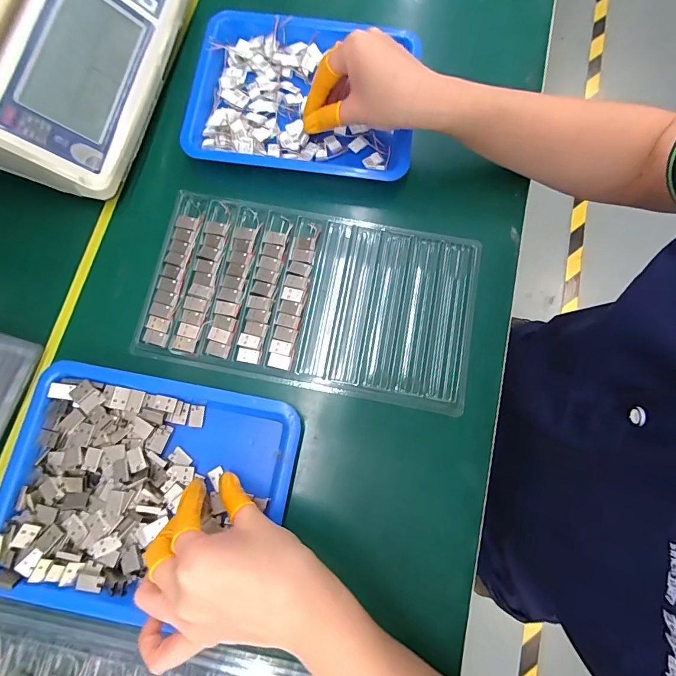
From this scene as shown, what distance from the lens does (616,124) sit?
1.042 ft

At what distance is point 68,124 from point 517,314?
3.643 feet

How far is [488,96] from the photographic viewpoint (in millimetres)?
311

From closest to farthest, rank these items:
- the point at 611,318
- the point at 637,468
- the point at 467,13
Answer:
the point at 637,468 → the point at 611,318 → the point at 467,13

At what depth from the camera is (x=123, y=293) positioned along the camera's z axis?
1.164 feet

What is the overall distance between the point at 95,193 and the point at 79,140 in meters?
0.043

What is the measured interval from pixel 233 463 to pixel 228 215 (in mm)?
225

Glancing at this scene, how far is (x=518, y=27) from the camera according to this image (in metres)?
0.442

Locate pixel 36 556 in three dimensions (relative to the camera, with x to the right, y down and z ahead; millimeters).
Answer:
(-222, 161, 281)

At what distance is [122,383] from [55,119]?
23.0 centimetres

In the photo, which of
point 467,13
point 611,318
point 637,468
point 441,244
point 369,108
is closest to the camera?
point 637,468

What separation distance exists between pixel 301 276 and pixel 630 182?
302 mm

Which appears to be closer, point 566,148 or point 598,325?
point 598,325

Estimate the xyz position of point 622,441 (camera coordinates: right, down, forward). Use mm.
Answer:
(165, 60, 222)

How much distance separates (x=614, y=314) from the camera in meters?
0.284

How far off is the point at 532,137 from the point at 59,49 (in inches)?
16.15

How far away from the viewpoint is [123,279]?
357 millimetres

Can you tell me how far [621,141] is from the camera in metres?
0.318

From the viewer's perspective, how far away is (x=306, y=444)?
1.071 ft

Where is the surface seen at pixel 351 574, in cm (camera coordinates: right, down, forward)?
(1.1, 19.5, 31.4)

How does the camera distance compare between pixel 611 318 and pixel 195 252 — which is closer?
pixel 611 318

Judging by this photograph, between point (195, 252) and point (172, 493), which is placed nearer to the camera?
point (172, 493)

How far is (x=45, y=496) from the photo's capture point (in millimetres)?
294
